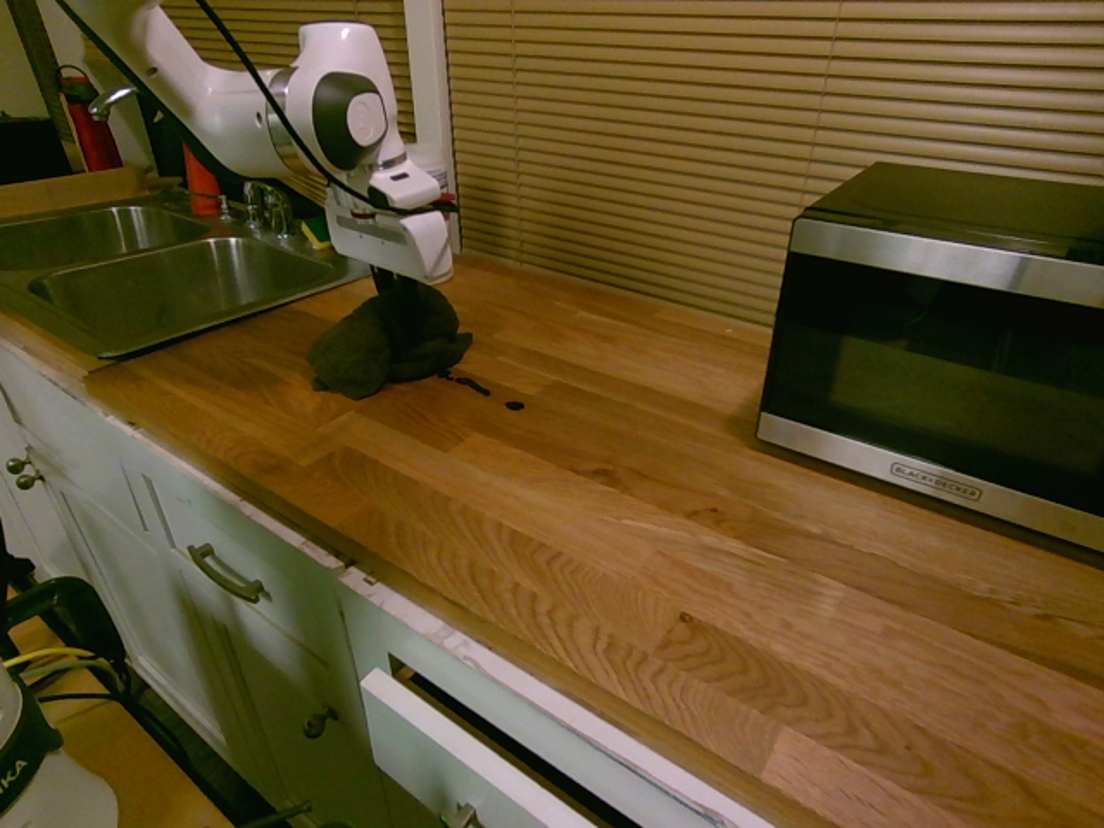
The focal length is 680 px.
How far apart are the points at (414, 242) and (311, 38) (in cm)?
20.3
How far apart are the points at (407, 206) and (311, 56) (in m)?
0.155
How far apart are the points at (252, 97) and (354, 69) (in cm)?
9.6
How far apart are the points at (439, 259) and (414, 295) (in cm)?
9.9
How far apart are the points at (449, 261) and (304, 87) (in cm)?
21.7
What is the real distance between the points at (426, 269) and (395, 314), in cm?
13.4
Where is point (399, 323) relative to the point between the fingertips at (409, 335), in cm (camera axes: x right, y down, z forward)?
-1.1, -1.4, -0.9
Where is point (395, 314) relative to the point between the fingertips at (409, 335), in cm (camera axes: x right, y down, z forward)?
-1.4, -2.4, -1.7
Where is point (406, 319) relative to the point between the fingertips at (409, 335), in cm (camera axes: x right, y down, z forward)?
0.3, -1.5, -3.4
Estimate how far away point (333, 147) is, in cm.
61.1
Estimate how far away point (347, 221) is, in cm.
80.4
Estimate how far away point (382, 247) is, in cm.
77.0
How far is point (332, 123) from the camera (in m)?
0.600
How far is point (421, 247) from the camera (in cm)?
71.3
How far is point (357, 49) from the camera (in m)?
0.651
